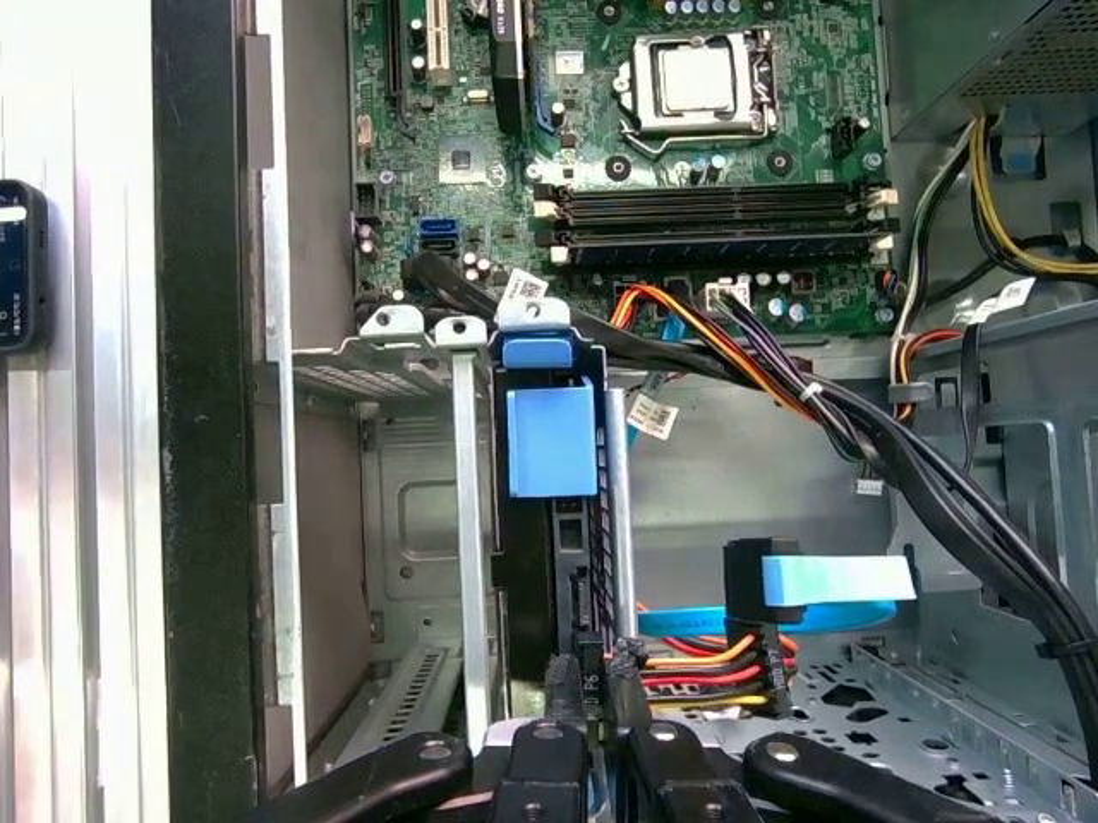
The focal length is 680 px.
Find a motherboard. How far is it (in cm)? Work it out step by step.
Location: (688, 146)
Endpoints: (354, 167), (886, 167)
Size in pixels = 886 − 354 = 532 px
Physical size ≈ 24.3 cm
Distance from the camera = focal length × physical size ÷ size in pixels = 680 × 24.3 ÷ 532 = 31.1 cm
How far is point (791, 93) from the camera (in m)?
0.313
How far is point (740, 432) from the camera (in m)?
0.322
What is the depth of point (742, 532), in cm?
32.0
